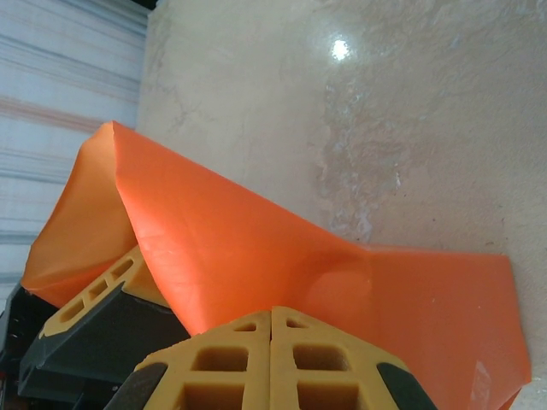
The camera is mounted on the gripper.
Q: Compute the depth of the spot at <259, 87> in camera coordinates.
A: 38.3 cm.
Q: For the spot at <353, 240> and the spot at <112, 347>, which is farther from the camera?
A: The spot at <353, 240>.
Q: how far behind the spot at <67, 243>, depth-wise, is the spot at <351, 22>?
A: 14.3 cm.
Q: How far away from the viewer does the spot at <294, 279> sit?
A: 9.8 cm.
